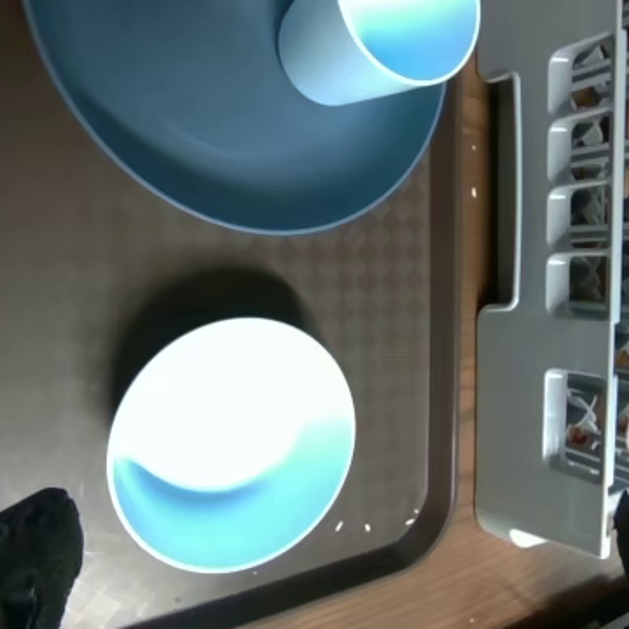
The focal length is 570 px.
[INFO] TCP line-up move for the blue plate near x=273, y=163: 1.5 in left, 0.5 in up
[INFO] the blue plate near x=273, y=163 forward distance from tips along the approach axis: 9.3 in
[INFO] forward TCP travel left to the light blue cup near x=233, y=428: 6.9 in
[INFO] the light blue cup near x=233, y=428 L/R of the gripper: left
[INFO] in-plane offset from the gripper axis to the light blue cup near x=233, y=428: 2.3 in left, 4.5 in down
